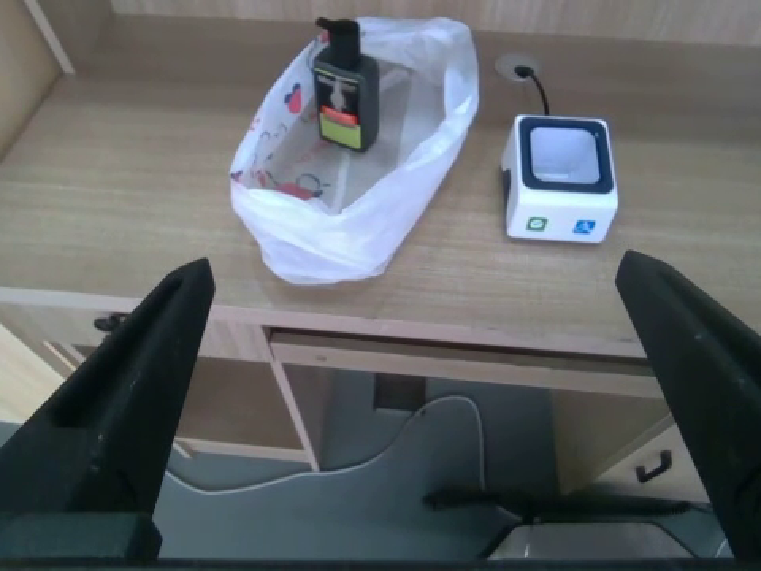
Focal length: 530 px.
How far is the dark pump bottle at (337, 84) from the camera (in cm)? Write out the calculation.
True span ~ 6.6 cm
Opposite edges: (314, 84), (378, 84)
Apparent span = 378 - 314 = 64 px
Depth = focal length * true span / apparent span = 530 * 6.6 / 64 = 54.7 cm
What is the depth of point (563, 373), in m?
0.549
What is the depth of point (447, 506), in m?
1.072
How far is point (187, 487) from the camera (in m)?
1.106
